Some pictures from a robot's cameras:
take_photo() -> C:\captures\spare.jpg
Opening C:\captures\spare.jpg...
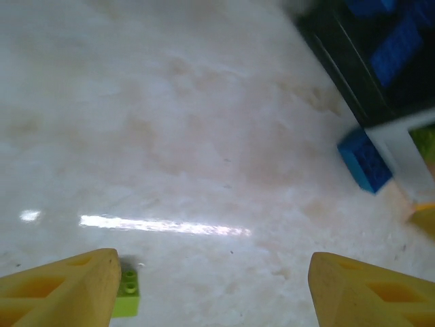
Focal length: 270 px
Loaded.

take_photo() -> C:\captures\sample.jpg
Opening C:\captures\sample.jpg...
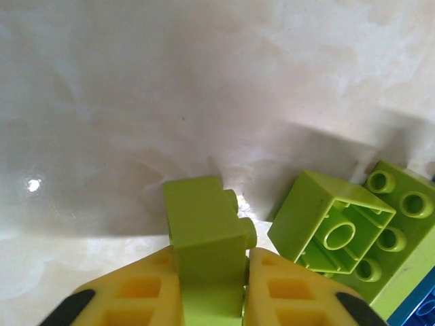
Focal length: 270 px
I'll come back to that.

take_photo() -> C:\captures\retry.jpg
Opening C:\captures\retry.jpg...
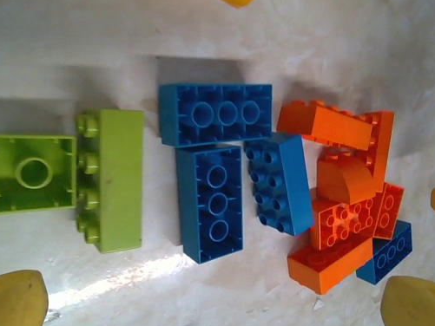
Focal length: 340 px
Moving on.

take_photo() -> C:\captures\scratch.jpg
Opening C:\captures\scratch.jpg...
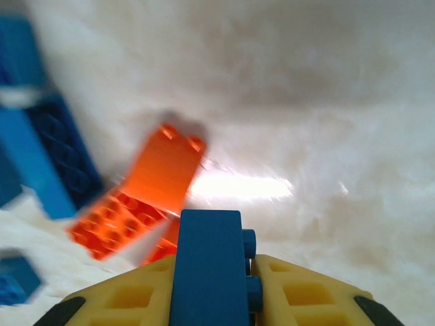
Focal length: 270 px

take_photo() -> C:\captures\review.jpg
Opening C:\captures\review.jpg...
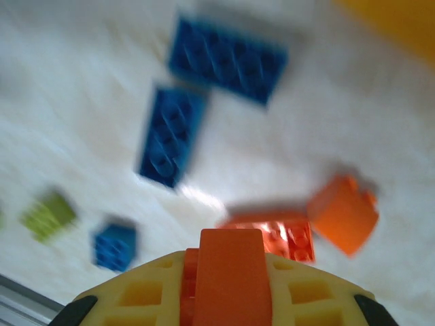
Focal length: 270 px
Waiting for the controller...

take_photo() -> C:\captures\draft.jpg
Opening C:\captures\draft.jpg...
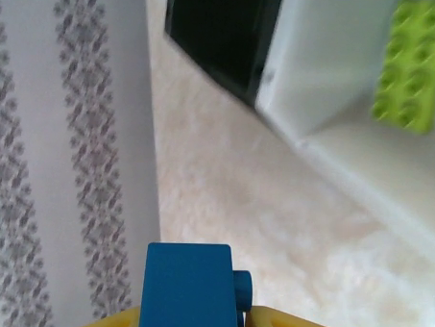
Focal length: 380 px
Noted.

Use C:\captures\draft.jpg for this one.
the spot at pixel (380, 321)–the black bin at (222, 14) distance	24.1 cm.
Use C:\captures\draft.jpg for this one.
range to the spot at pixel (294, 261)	32.2 cm.
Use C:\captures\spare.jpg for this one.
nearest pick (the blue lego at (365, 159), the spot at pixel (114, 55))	The spot at pixel (114, 55).
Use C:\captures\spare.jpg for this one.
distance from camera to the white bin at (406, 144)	24.4 cm.
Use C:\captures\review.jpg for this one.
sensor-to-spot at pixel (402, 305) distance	19.2 cm.
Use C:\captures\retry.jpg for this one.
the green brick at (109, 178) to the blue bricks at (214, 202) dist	7.1 cm.
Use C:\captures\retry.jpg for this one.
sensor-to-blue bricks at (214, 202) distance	20.0 cm.
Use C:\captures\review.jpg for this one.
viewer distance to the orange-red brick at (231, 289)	6.3 cm.
